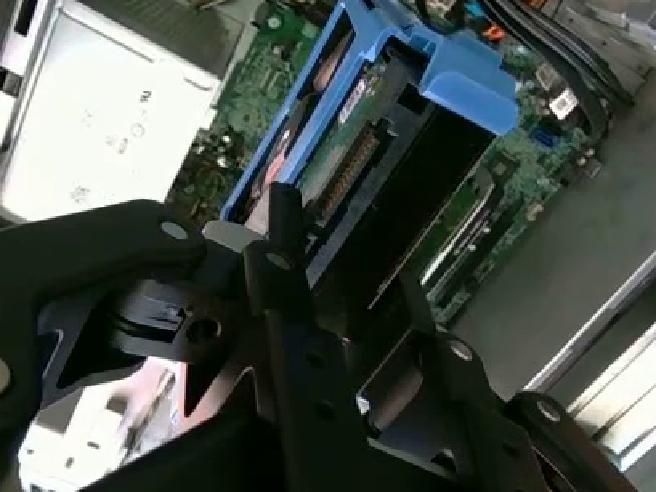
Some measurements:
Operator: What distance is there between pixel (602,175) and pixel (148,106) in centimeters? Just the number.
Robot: 30.8
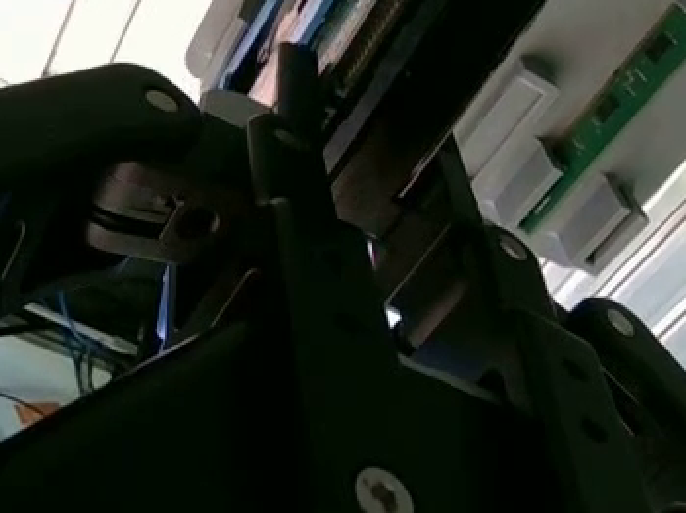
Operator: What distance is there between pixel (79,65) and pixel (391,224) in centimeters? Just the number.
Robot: 22.8
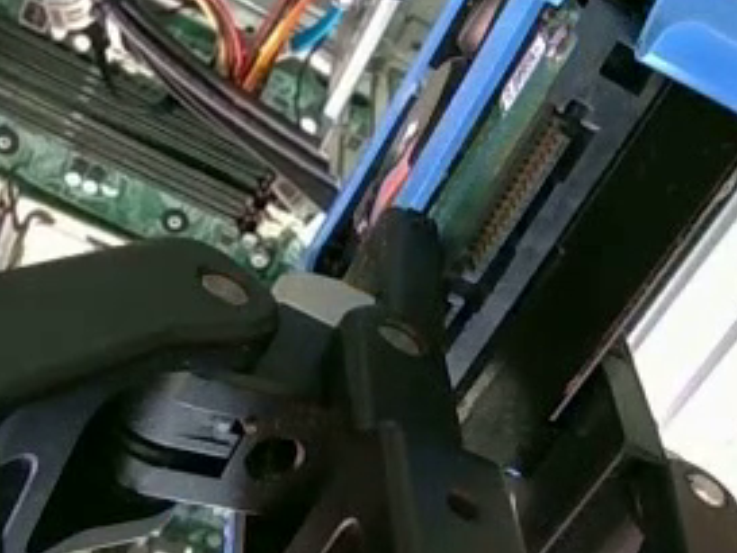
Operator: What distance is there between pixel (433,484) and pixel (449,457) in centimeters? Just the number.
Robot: 0.6
